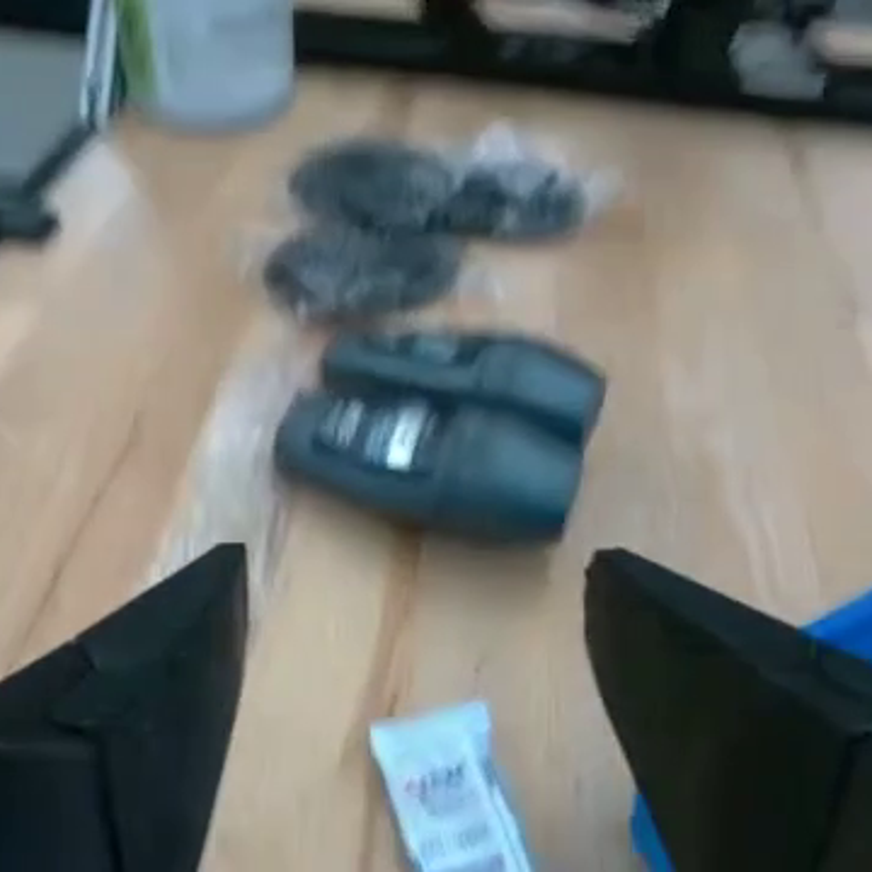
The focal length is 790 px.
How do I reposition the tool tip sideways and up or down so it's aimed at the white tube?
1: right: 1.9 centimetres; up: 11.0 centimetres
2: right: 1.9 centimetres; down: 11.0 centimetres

2

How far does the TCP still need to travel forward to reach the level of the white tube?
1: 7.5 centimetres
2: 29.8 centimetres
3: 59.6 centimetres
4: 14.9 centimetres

1

